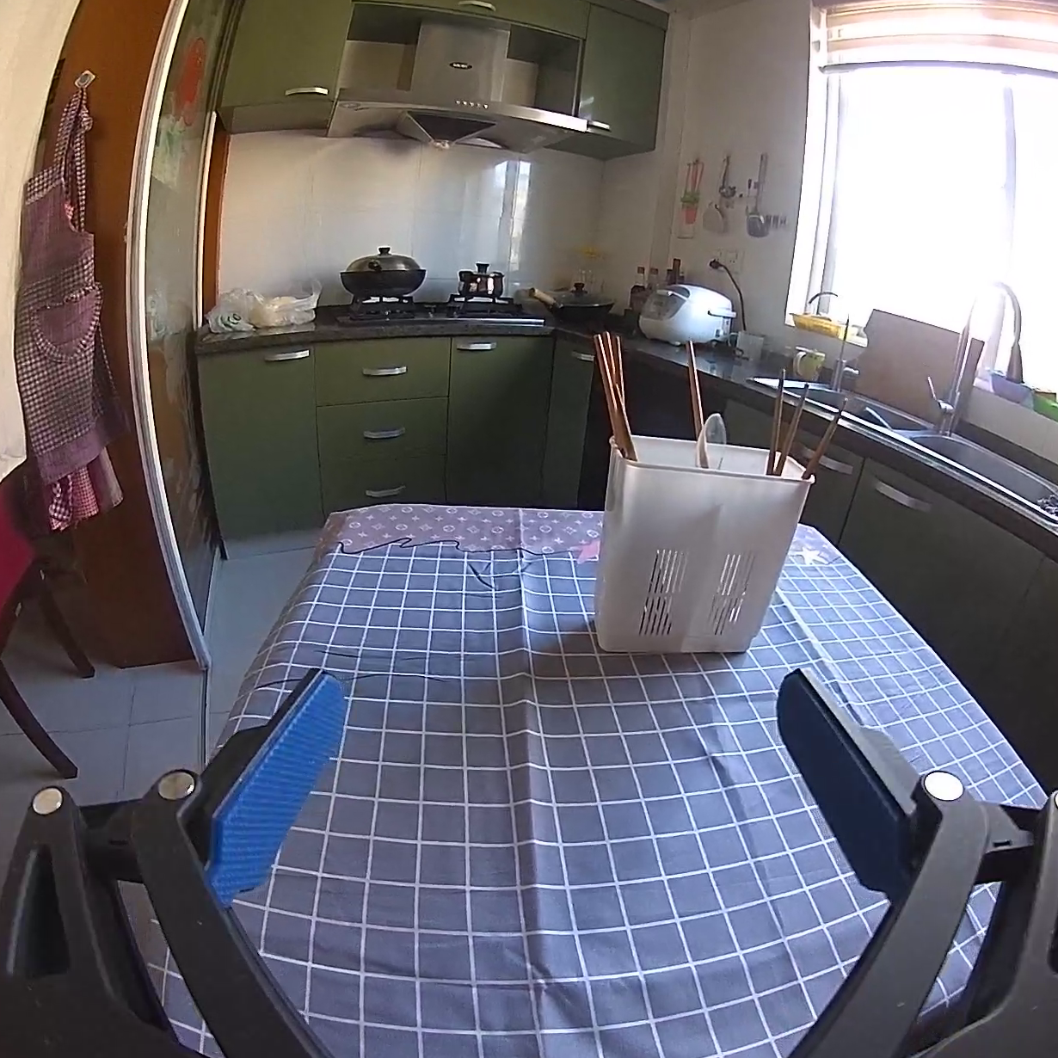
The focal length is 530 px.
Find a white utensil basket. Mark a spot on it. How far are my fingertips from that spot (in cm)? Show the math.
Where the fingertips would meet: at (558, 667), depth ≈ 13.1 cm
White utensil basket: at (694, 544), depth ≈ 35.9 cm
Forward = object depth − fingertip depth = 35.9 − 13.1 = 22.8 cm
Right of the fingertips ≈ 9.4 cm
Down from the fingertips ≈ -2.4 cm
Distance = √(forward² + right² + down²) = √(22.8² + 9.4² + (-2.4)²) = 24.8 cm
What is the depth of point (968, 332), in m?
0.925
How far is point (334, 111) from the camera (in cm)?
124.4
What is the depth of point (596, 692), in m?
0.365
